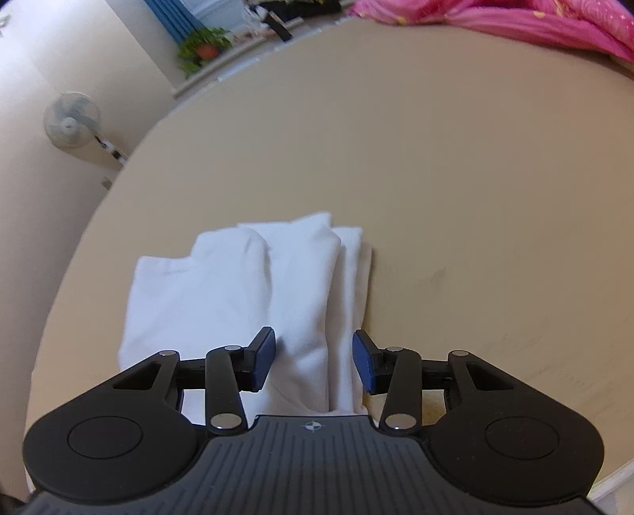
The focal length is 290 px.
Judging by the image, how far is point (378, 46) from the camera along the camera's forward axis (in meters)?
0.56

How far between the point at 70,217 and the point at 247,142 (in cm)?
174.3

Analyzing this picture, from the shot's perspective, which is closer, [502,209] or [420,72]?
[502,209]

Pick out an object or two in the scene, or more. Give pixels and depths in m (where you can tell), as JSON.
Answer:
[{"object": "potted plant", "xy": [204, 45], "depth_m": 1.511}, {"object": "wall fan", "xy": [71, 118]}, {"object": "garment", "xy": [253, 293]}]

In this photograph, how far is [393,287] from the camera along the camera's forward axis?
0.22 metres

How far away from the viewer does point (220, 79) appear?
1.14 metres

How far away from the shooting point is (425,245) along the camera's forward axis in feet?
0.75

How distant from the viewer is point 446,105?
0.32 m

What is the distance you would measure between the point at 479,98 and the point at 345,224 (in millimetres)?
267

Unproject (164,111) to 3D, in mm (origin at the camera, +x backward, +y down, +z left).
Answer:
(-1622, -1082, 1041)

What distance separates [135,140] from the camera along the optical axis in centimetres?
170.1

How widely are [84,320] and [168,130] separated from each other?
841 millimetres

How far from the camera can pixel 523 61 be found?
1.043ft

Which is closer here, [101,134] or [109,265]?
[109,265]

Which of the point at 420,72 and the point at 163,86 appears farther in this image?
the point at 163,86

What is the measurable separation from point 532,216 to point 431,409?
177 mm

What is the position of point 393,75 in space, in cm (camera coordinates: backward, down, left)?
(-43.0, -34.6, -13.7)

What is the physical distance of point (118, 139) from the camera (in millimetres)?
1634
